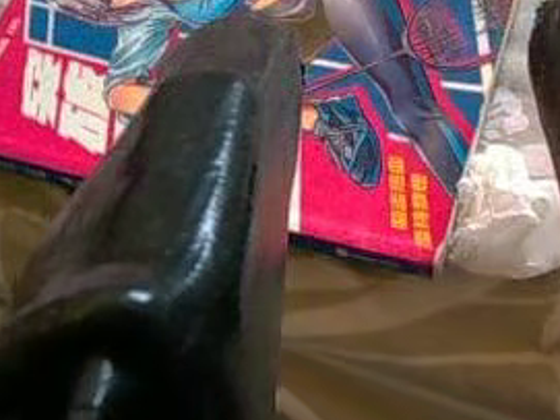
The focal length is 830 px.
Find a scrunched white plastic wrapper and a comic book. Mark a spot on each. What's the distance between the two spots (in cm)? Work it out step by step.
Scrunched white plastic wrapper: at (511, 218), depth ≈ 29.1 cm
Comic book: at (397, 1), depth ≈ 32.5 cm
Gap across the image ≈ 9.2 cm
Depth gap = 32.5 - 29.1 = 3.4 cm
Distance = sqrt(gap across the image^2 + depth gap^2) = sqrt(9.2^2 + 3.4^2) = 9.8 cm
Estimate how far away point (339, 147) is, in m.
0.298
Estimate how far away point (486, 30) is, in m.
0.315
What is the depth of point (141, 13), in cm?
33.6
